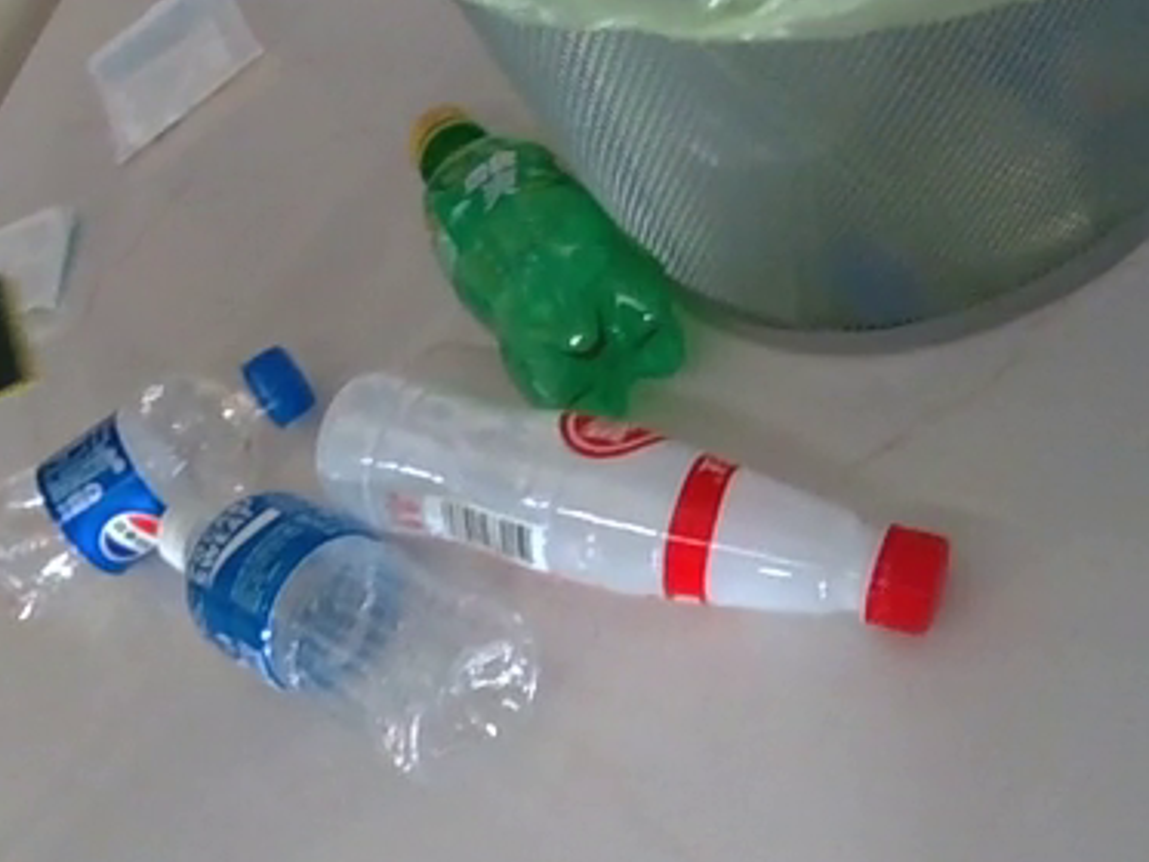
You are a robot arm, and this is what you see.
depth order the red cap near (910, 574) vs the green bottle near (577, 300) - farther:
The green bottle
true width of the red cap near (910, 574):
2.0 cm
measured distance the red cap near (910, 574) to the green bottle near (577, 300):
14.0 cm
